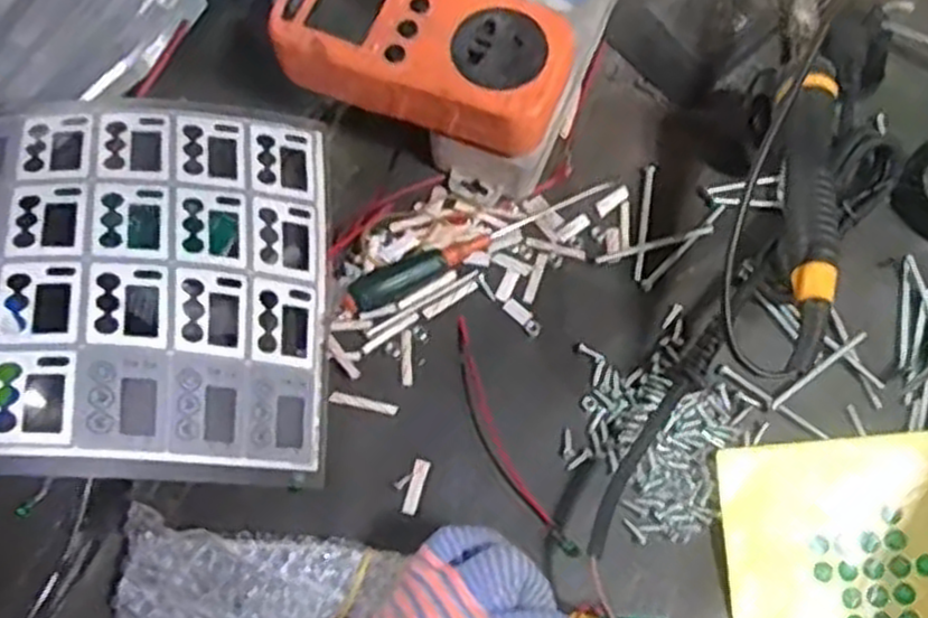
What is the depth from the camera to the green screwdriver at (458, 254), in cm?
40.7
